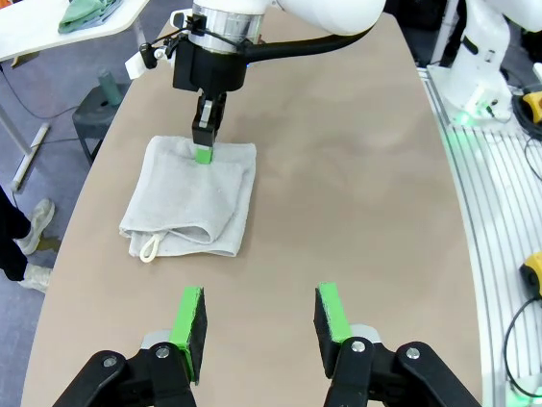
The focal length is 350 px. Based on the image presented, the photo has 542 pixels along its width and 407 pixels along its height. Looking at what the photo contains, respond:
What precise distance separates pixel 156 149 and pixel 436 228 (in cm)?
45.4

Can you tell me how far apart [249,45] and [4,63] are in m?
3.597

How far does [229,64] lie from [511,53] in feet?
10.622

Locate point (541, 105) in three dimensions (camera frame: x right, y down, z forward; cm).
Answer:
(75.3, -27.5, 73.2)

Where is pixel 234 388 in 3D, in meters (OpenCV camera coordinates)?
(-0.040, 0.209, 0.357)

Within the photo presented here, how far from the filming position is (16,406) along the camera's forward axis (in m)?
1.029

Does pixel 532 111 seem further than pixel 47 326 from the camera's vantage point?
Yes

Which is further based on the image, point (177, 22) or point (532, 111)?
point (532, 111)

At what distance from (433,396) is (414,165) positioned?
49.8cm

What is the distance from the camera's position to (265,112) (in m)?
0.593

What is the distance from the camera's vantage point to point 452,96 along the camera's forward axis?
0.781 metres

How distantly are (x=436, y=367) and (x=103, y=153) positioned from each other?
60.0cm

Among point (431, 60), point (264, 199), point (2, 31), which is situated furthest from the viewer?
point (431, 60)

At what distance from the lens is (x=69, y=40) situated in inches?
33.30

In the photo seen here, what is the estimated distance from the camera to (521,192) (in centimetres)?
66.0

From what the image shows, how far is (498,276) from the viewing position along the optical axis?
1.831ft

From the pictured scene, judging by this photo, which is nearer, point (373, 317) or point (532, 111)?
point (373, 317)

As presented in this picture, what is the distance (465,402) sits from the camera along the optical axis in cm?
7.1

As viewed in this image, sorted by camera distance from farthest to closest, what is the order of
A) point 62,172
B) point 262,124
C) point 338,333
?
point 62,172 → point 262,124 → point 338,333

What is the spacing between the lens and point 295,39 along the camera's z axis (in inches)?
28.63

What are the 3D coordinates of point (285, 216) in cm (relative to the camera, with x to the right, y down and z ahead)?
(2.1, 1.8, 47.9)

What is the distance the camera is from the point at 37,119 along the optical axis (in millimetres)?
1975

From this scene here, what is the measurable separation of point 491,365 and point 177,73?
0.667 m
